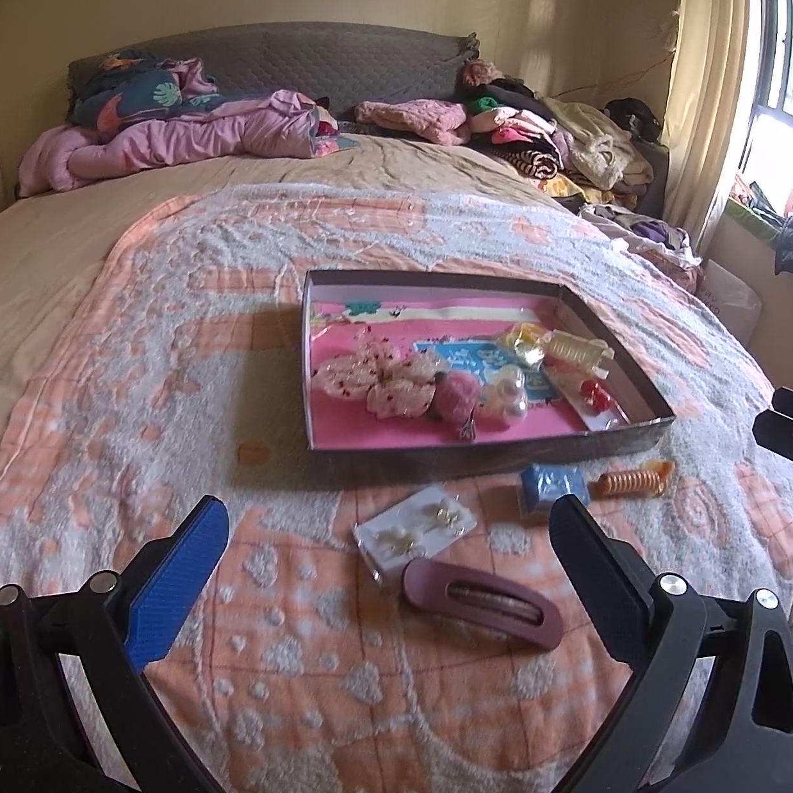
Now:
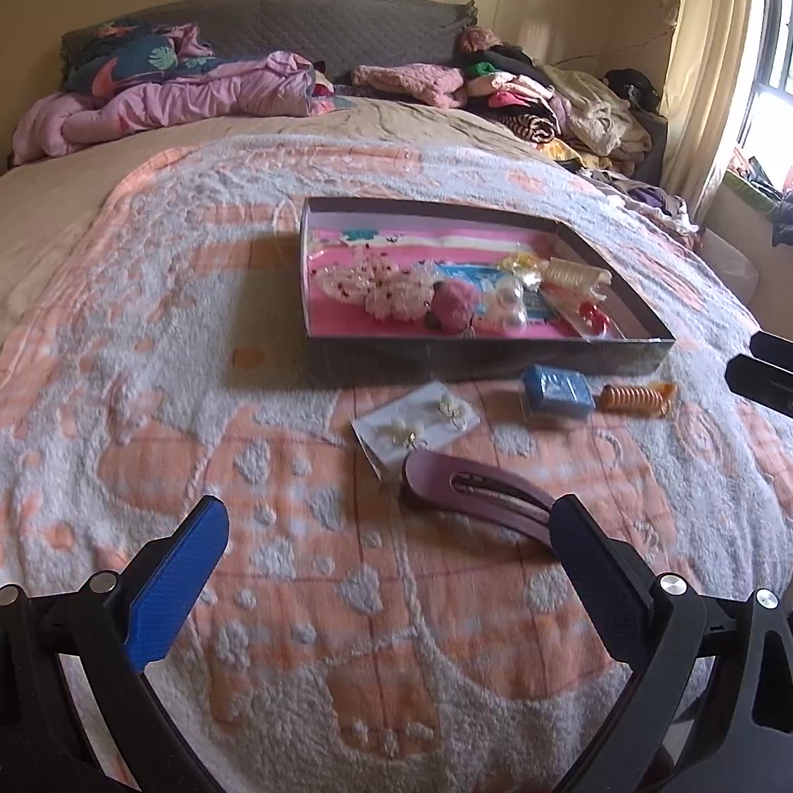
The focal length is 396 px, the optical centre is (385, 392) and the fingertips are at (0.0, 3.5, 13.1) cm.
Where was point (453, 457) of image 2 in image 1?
[450, 564]
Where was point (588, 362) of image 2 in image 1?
[588, 447]
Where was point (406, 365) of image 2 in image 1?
[406, 465]
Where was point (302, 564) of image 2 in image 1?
[309, 660]
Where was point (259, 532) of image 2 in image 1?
[270, 632]
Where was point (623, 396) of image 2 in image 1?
[620, 482]
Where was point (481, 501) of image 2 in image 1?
[474, 608]
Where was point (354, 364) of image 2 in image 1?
[356, 463]
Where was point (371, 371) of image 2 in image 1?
[372, 471]
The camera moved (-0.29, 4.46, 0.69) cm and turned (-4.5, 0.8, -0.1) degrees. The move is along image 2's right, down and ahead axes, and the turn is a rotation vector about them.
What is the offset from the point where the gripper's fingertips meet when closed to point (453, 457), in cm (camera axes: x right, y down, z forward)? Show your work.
Match in image 1: (450, 564)
Lens distortion: too large to triangulate
Estimated depth ≈ 19.8 cm
Right of the camera = (x - centre x) × depth / focal length = (453 - 385) × 19.8 / 396 = 3.4 cm
Down from the camera = (y - centre y) × depth / focal length = (457 - 392) × 19.8 / 396 = 3.2 cm
Offset = (right, down, depth) - fingertips = (3.4, 3.2, 19.8) - (0.0, 3.5, 13.1) = (3.4, -0.3, 6.7) cm
Between the fingers? no
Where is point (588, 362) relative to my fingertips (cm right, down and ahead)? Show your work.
Match in image 1: (588, 447)
Lens distortion: too large to triangulate
Estimated depth ≈ 26.3 cm
Right of the camera ≈ 15.0 cm
Down from the camera ≈ -2.2 cm
Offset = (right, down, depth) - fingertips = (15.0, -2.2, 26.3) - (0.0, 3.5, 13.1) = (15.0, -5.7, 13.2) cm
Between the fingers? no
